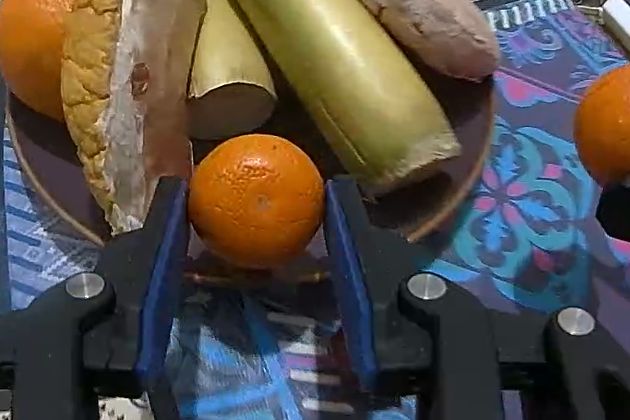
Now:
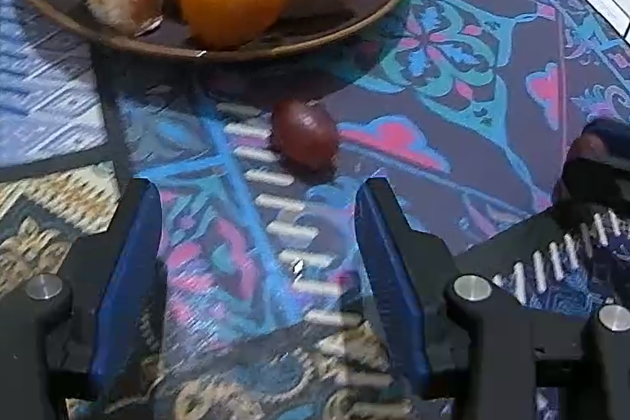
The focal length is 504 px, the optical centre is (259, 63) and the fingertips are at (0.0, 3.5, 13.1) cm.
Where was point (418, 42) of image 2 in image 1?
[494, 200]
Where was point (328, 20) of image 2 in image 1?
[406, 198]
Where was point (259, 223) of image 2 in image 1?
out of view
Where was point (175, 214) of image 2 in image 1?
out of view
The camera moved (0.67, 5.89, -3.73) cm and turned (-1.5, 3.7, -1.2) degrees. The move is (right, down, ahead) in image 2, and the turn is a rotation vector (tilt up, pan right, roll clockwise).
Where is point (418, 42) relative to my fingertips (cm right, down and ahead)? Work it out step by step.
In image 1: (494, 200)
Lens distortion: too large to triangulate
Estimated depth: about 21.6 cm
Right of the camera: about 7.0 cm
Down from the camera: about -1.0 cm
Offset = (right, down, depth) - fingertips = (7.0, -1.0, 21.6) - (0.0, 3.5, 13.1) = (7.0, -4.5, 8.5) cm
Between the fingers? no
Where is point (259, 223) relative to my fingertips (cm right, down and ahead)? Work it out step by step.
In image 1: out of view, so can't triangulate
Estimated depth: about 14.8 cm
Right of the camera = (x - centre x) * depth / focal length = (259 - 259) * 14.8 / 504 = 0.0 cm
Down from the camera = (y - centre y) * depth / focal length = (223 - 63) * 14.8 / 504 = 4.7 cm
Offset = (right, down, depth) - fingertips = (0.0, 4.7, 14.8) - (0.0, 3.5, 13.1) = (0.0, 1.2, 1.7) cm
Between the fingers? maybe
